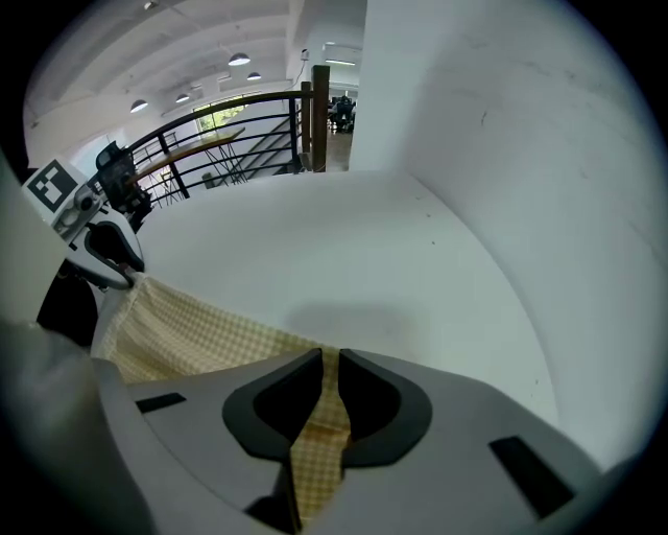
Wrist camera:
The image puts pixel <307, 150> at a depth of 89 inches.
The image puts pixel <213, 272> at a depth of 6 inches.
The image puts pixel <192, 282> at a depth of 6 inches.
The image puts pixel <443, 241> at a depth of 8 inches.
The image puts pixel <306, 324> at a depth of 5 inches.
